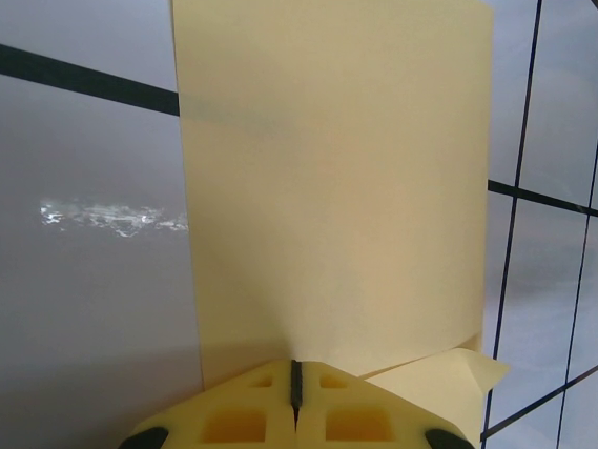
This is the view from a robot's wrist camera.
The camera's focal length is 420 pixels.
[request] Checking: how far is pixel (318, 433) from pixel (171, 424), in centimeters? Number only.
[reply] 2.3
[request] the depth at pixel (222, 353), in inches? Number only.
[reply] 3.3
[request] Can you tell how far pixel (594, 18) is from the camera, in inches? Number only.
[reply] 8.2
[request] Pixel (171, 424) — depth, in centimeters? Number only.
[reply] 6.4
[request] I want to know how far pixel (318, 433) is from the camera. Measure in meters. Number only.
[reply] 0.062
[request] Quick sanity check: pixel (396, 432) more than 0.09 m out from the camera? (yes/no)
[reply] No
